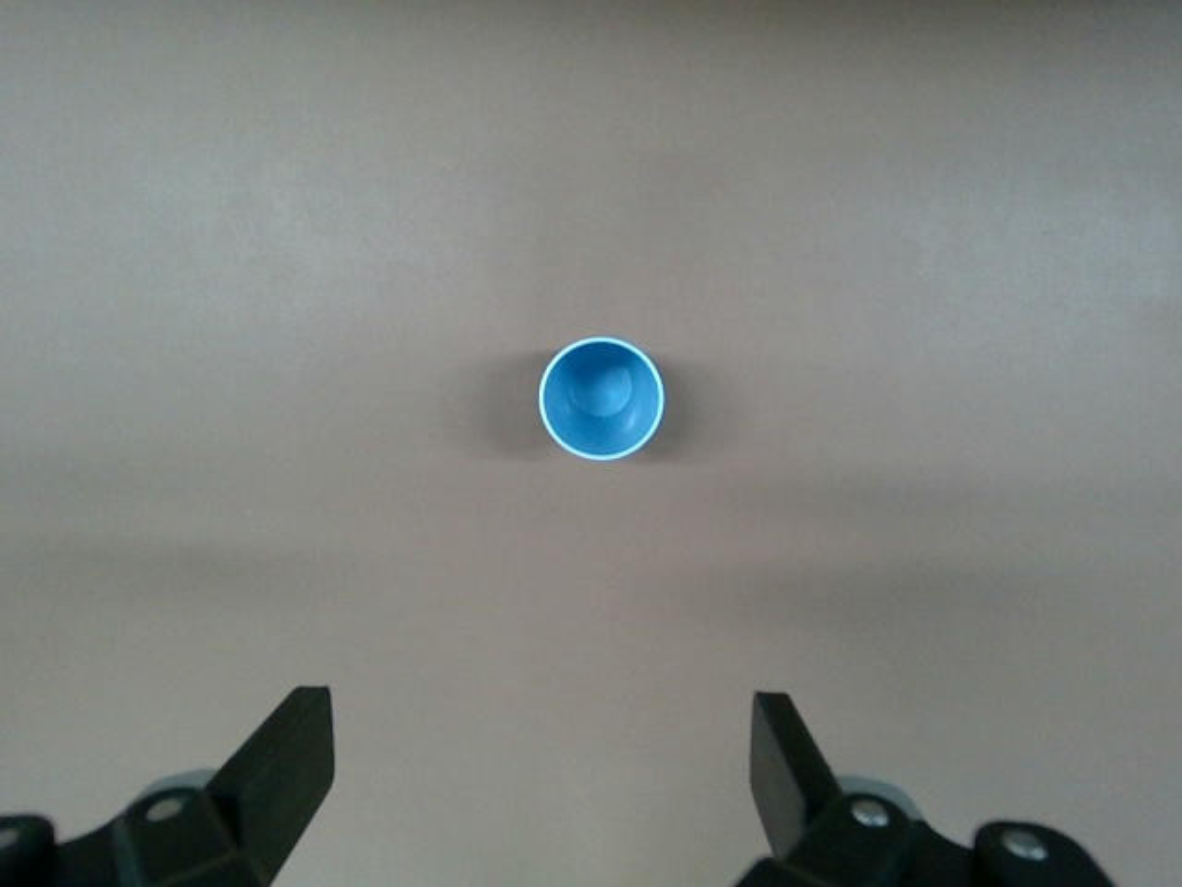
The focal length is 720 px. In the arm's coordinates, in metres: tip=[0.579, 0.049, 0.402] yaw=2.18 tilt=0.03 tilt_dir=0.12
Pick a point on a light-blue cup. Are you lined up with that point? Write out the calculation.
Light-blue cup: at (601, 392)
Spot straight below the gripper: (583, 451)
Error right in the picture ≈ 0.015 m
Error up in the picture ≈ 0.046 m
Picture right, in the arm's axes = (cos(yaw), sin(yaw)) = (cos(2.18), sin(2.18)) = (-0.572, 0.820)
Picture up, in the arm's axes = (-sin(yaw), cos(yaw)) = (-0.820, -0.572)
Move = error right * picture right + error up * picture up = 0.015 * (-0.572, 0.820) + 0.046 * (-0.820, -0.572) = (-0.046, -0.014) m
New position = tip + move = (0.579, 0.049) + (-0.046, -0.014) = (0.533, 0.035) m
Length of the move = sqrt((-0.046)^2 + (-0.014)^2) = 0.048 m
Lined up (within 0.02 m)? 0.048 >= 0.02, so no
